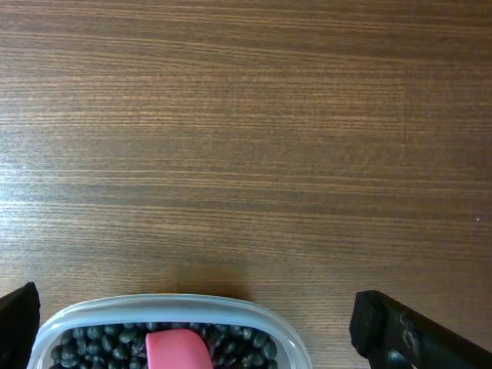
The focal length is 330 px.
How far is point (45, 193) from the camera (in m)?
0.252
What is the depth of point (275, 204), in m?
0.247
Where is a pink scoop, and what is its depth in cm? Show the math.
Location: (177, 352)
Edge pixels: (147, 349), (206, 349)
Size in the image = 206 - 147 = 59 px
Physical size ~ 3.4 cm
Depth = focal length * physical size / size in the image = 330 * 3.4 / 59 = 19.0 cm
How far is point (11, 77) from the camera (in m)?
0.254
